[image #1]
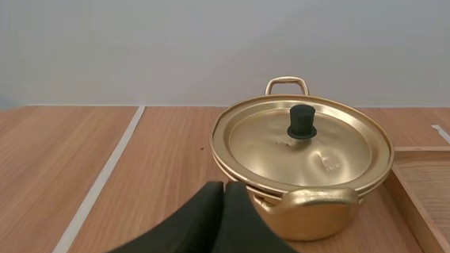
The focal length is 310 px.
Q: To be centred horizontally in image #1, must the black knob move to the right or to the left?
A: left
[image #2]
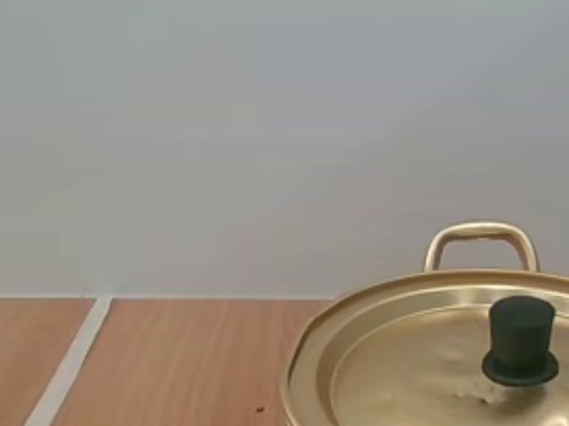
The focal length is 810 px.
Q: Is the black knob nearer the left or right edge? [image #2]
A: right
